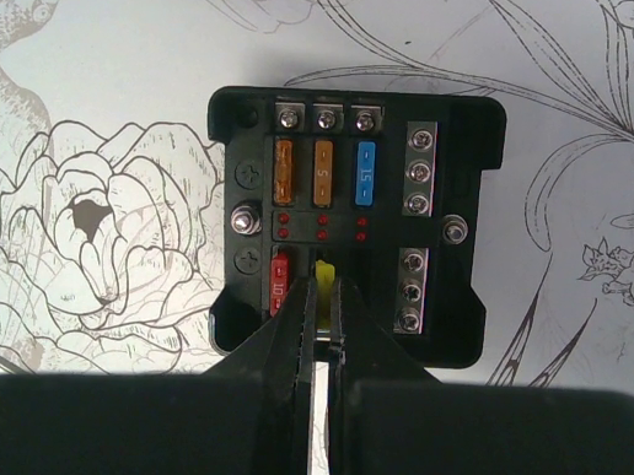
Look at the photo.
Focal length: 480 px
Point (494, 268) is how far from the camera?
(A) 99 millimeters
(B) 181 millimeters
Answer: B
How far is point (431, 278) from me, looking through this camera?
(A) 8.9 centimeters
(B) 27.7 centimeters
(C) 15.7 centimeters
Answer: C
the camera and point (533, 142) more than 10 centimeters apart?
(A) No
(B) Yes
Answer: B
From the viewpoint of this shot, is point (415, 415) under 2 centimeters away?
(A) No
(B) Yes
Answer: A
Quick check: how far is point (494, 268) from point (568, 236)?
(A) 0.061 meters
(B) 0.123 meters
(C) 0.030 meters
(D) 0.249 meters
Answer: C
